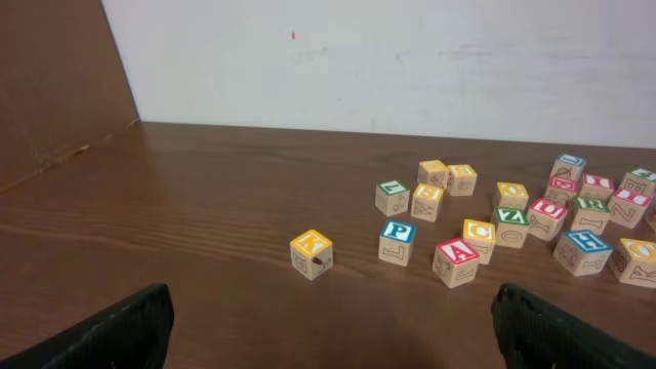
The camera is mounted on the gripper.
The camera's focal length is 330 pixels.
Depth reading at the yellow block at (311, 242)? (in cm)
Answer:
31.8
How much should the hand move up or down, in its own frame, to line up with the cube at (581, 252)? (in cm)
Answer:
down: 11.7
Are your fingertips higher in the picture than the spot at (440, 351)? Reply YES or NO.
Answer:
YES
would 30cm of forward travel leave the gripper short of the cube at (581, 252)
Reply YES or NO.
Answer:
NO
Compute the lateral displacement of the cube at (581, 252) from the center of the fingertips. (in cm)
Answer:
right: 23.1
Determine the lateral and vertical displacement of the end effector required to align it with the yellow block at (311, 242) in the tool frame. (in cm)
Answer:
left: 1.8, down: 11.7
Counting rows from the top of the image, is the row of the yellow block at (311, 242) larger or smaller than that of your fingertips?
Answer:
smaller
